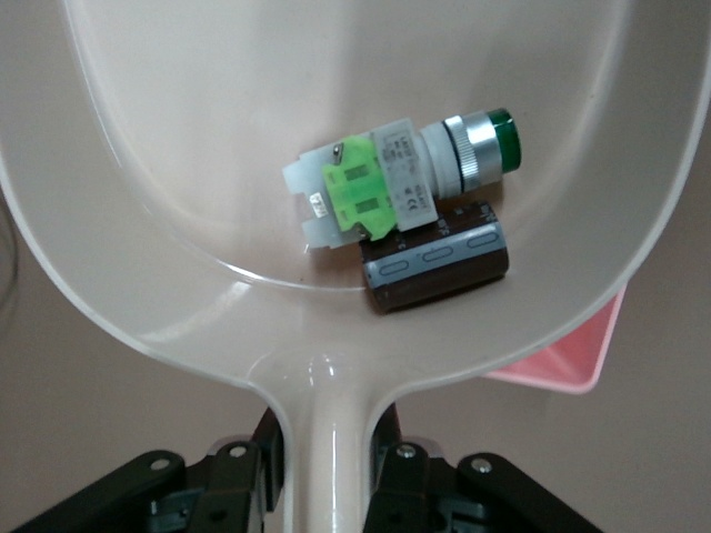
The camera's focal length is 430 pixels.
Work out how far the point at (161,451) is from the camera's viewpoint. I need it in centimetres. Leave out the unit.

11

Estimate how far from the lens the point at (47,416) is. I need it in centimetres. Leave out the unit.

45

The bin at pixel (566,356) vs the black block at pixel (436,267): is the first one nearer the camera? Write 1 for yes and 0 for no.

0

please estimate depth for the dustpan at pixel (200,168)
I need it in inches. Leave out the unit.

7

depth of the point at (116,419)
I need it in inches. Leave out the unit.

17

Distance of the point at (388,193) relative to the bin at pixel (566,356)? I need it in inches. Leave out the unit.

10

